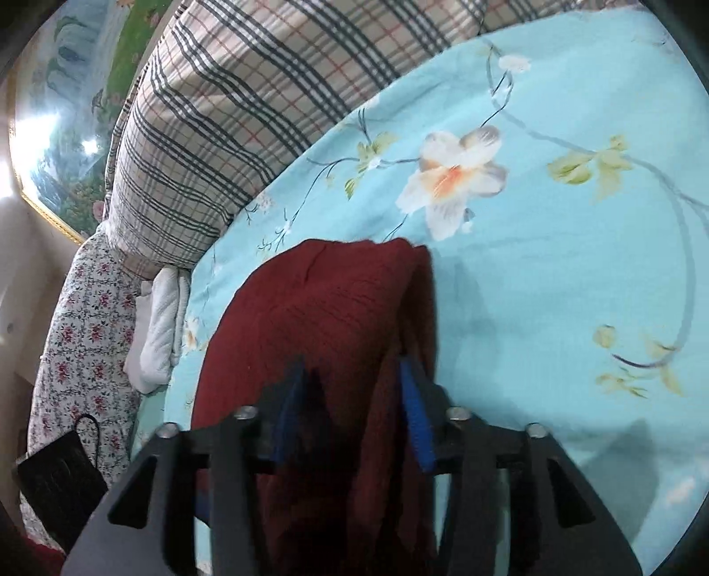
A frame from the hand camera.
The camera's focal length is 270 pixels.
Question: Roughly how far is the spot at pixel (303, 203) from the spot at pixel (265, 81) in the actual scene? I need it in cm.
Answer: about 18.6 centimeters

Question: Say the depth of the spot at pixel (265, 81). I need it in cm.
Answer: about 26.8 centimeters

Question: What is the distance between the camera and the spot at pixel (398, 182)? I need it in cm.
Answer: about 23.1 centimeters

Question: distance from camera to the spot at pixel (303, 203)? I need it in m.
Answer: about 0.345 meters

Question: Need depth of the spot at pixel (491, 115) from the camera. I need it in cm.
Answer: about 17.0 centimeters

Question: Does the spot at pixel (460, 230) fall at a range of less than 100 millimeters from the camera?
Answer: no

